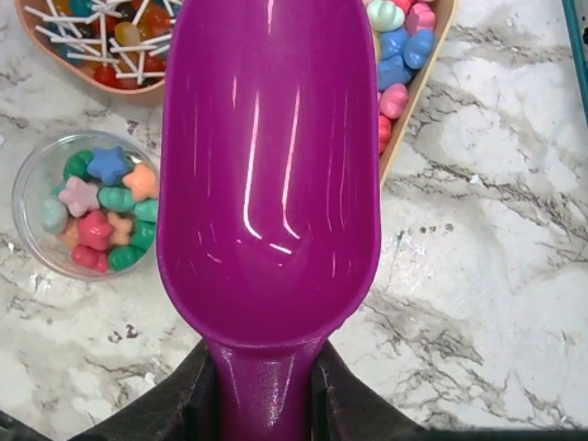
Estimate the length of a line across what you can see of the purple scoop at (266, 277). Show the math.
Real size ≈ 5.3 cm
Edges: (163, 277), (372, 277)
Size in pixels = 372 − 163 = 209 px
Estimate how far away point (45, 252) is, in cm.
32.5
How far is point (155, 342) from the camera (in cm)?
34.0
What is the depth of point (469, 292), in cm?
35.5
